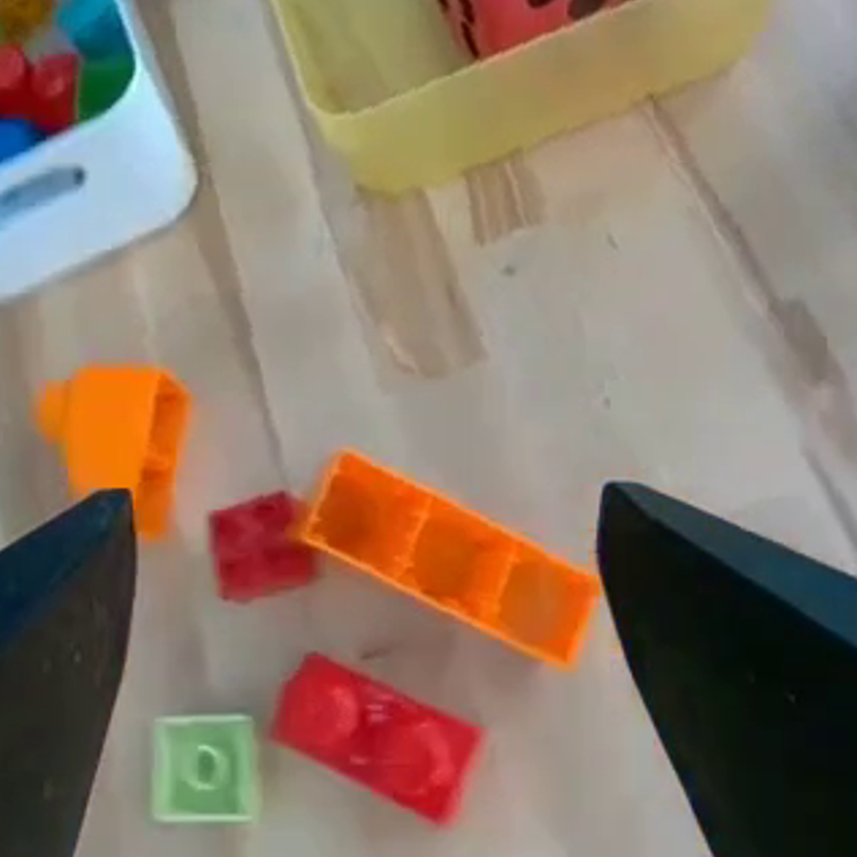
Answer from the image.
### Which way must the green block at (207, 744) move to be centred horizontally in the photo, right or left? Format: JSON
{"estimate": "right"}

### Which side of the green block at (207, 744) is the red block at (381, 739) on in the image, left or right? Format: JSON
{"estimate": "right"}

### Is a finger opening of 1.1 centimeters wide enough for the red block at (381, 739)? Format: JSON
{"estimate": false}

